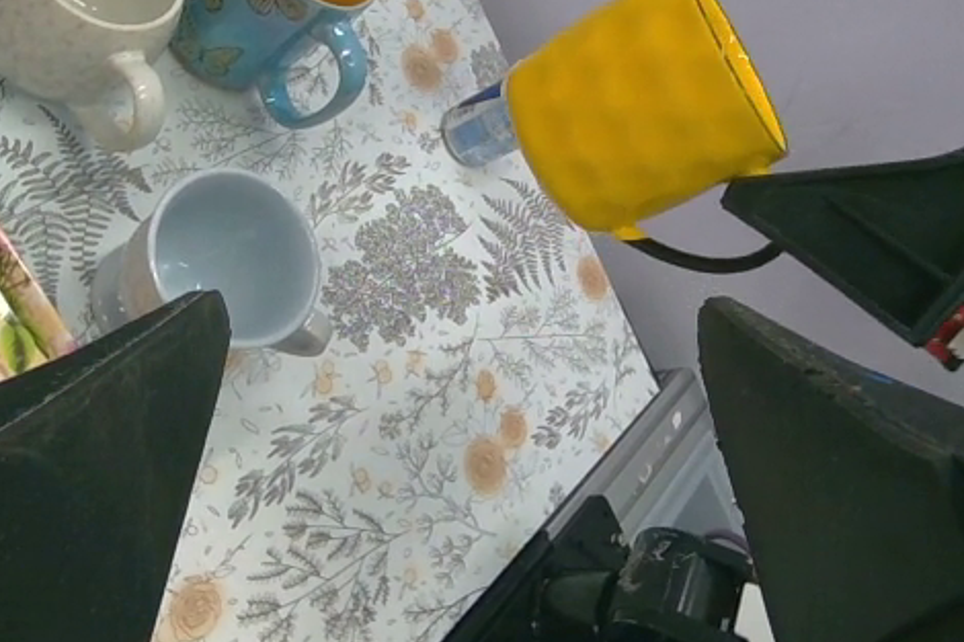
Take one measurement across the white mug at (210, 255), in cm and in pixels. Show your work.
Physical size ≈ 9.0 cm
Edges: (126, 244), (321, 271)
Apparent size = sqrt((321 - 126)^2 + (271 - 244)^2) = 197 px
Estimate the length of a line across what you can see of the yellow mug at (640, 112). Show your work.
Physical size ≈ 8.0 cm
Edges: (584, 16), (690, 197)
Apparent size = sqrt((690 - 584)^2 + (197 - 16)^2) = 210 px
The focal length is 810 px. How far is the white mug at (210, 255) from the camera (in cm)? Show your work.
Distance = focal length * physical size / apparent size = 810 * 9.0 / 197 = 37.0 cm
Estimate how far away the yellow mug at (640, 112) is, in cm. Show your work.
Distance = focal length * physical size / apparent size = 810 * 8.0 / 210 = 30.9 cm
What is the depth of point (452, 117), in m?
0.627
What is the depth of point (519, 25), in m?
0.739
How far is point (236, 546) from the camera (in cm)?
42.3
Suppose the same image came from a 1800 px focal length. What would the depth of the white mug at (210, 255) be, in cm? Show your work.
Distance = focal length * physical size / apparent size = 1800 * 9.0 / 197 = 82.2 cm
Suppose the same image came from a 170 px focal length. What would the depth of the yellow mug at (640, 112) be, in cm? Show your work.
Distance = focal length * physical size / apparent size = 170 * 8.0 / 210 = 6.5 cm
